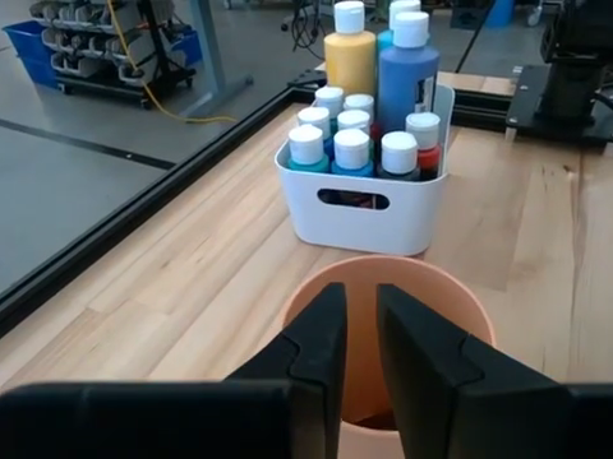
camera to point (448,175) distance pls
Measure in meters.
It's about 0.447 meters away.
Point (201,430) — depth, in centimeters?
Estimated at 3.6 centimeters.
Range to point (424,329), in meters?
That's 0.075 meters.
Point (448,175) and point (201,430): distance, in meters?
It comes to 0.450 meters.
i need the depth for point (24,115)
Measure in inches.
112.3 inches.
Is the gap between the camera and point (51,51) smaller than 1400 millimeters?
no
